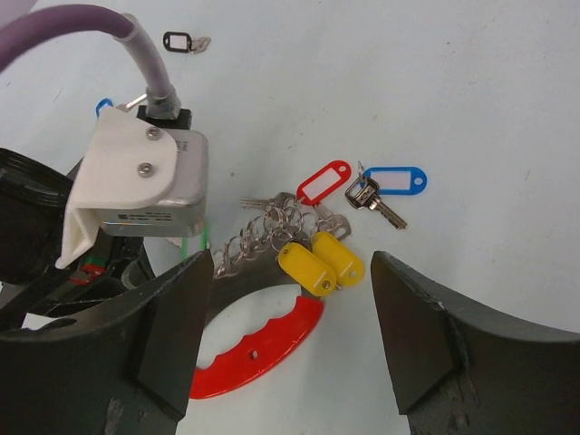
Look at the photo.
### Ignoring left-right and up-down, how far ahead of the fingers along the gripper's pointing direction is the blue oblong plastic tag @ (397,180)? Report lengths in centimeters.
10.7

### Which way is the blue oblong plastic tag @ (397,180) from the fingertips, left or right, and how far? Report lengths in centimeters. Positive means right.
7.8

